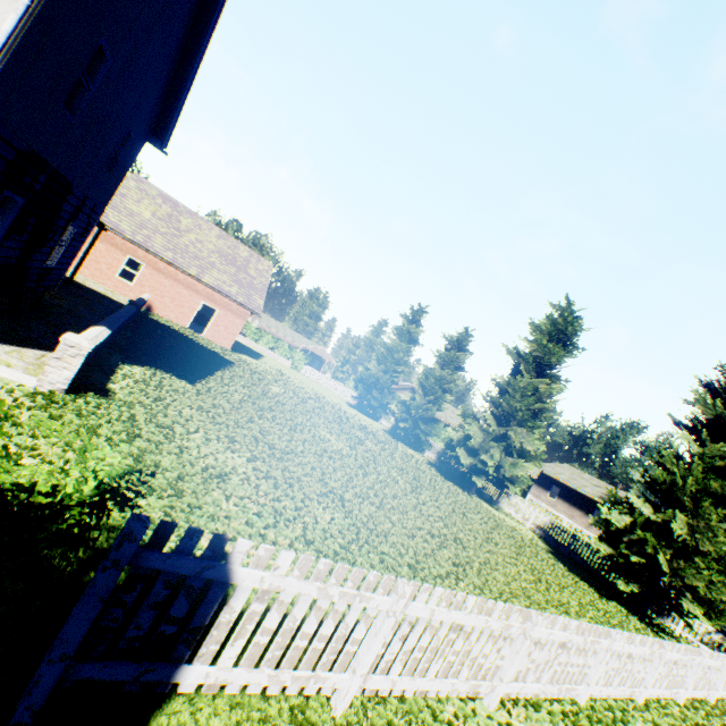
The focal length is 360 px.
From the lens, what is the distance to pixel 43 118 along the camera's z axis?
6.71 m

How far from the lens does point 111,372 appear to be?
28.3ft

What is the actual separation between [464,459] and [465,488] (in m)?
2.77

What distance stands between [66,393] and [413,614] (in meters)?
6.56

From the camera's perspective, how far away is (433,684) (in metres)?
4.02

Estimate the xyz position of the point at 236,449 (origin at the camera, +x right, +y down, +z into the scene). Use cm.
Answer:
(-288, 198, 827)

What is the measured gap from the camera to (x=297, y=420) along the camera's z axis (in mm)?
15234

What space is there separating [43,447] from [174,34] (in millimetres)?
11997

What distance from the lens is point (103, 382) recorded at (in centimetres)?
782

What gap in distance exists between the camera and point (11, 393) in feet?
17.7

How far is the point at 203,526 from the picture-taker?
5.01m

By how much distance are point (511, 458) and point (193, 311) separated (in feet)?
74.1

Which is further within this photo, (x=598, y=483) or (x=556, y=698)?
(x=598, y=483)

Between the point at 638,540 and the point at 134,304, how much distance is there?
2243 cm

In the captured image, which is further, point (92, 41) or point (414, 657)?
point (92, 41)

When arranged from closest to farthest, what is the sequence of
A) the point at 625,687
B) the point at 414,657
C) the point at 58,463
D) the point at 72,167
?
1. the point at 414,657
2. the point at 58,463
3. the point at 625,687
4. the point at 72,167

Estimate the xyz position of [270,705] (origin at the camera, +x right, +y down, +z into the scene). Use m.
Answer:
(-0.80, 2.94, 3.12)

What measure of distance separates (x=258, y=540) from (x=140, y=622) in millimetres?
3015

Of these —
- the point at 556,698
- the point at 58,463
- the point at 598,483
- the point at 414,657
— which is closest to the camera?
the point at 414,657

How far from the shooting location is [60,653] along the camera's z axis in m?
2.21

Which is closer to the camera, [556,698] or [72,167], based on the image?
[556,698]

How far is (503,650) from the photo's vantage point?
4.58 meters

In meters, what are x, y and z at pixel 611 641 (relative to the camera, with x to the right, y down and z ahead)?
(3.98, 4.45, 5.80)
